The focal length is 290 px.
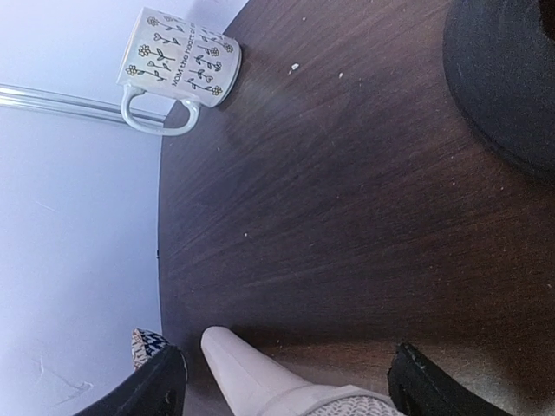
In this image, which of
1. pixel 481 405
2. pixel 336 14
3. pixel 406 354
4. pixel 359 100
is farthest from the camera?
pixel 336 14

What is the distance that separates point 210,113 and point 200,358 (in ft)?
0.944

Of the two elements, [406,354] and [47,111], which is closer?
[406,354]

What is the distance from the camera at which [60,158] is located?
436 millimetres

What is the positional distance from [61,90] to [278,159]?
503 millimetres

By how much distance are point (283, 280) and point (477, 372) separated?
0.445 feet

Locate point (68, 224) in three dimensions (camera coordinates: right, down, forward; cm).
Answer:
(-37.3, 3.1, 41.9)

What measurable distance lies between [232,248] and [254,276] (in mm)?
42

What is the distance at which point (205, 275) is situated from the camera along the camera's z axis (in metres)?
0.296

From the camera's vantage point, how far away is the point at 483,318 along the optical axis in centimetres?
9.5

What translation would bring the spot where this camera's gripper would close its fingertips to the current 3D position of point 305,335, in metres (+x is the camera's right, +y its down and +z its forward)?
(0.014, 0.028, 0.082)

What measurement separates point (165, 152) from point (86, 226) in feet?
0.642

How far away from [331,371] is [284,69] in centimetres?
22.5

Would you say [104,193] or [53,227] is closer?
[53,227]

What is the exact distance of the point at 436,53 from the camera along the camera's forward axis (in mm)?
123

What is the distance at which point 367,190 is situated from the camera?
0.501 feet

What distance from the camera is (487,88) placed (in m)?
0.089

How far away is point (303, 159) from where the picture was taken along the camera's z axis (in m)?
0.196

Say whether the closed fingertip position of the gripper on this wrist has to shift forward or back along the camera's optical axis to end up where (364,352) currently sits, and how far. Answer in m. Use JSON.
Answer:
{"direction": "forward", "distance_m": 0.047}

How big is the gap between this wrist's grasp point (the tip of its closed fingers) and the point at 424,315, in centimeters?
6.9

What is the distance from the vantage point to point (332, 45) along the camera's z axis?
18.5cm

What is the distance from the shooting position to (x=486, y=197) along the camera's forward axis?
0.102m

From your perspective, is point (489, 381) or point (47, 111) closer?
point (489, 381)

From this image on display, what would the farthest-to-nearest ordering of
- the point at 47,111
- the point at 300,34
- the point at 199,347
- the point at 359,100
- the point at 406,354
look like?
the point at 47,111
the point at 199,347
the point at 300,34
the point at 359,100
the point at 406,354

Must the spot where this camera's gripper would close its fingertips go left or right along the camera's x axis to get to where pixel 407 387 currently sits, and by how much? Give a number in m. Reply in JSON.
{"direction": "right", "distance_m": 0.039}

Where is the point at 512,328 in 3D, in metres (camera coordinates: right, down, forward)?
(0.092, 0.048, 0.084)

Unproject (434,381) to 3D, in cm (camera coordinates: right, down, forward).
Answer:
(4.1, 4.7, 6.2)
